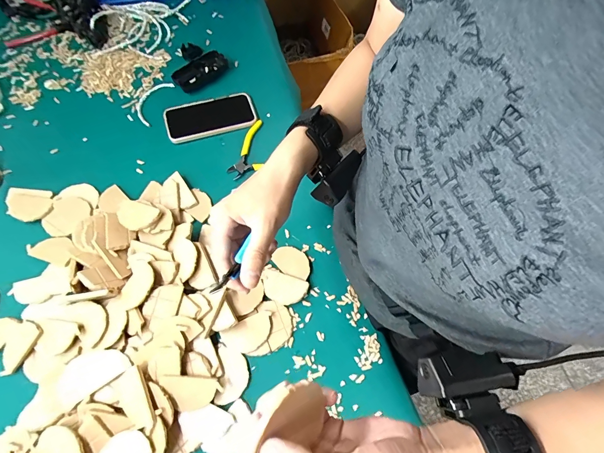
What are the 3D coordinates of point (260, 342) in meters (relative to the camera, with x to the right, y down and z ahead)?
(-0.058, 0.161, 0.459)

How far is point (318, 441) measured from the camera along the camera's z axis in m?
0.231

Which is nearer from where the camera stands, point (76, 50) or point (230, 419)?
point (230, 419)

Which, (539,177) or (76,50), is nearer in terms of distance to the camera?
(539,177)

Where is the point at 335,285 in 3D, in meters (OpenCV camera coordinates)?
(0.050, 0.088, 0.499)

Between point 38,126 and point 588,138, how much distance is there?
767 millimetres

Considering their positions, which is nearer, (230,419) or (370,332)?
(230,419)

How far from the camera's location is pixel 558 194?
0.157 m

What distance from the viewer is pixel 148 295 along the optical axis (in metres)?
0.441

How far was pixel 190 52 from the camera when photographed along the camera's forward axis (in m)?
0.678

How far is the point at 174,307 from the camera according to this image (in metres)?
0.446

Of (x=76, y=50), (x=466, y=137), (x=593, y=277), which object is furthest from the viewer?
(x=76, y=50)

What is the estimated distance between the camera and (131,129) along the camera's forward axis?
2.009 ft

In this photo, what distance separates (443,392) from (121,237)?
45.3cm

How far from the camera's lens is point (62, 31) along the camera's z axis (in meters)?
0.700

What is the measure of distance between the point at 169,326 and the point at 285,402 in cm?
29.2

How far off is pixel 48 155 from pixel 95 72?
0.196m

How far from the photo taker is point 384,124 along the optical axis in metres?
0.228

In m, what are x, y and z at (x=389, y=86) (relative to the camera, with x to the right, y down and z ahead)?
(0.058, -0.093, 0.219)

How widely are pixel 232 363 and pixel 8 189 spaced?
0.464 meters

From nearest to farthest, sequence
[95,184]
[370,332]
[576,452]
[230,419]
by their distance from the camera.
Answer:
[576,452]
[230,419]
[370,332]
[95,184]

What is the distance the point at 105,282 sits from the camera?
455 mm

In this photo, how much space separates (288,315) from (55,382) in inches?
12.06
